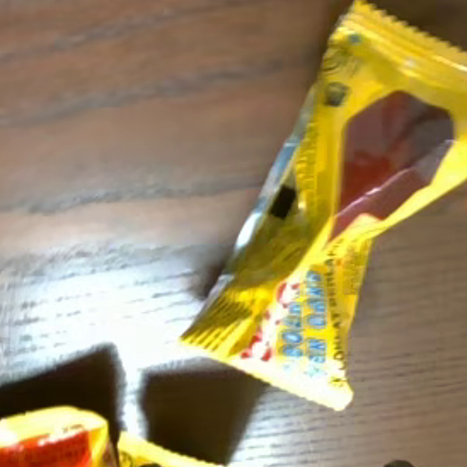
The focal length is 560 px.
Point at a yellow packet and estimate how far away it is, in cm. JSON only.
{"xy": [415, 108], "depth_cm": 13.0}
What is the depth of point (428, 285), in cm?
17.9
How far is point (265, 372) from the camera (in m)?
0.155
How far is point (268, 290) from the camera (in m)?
0.146
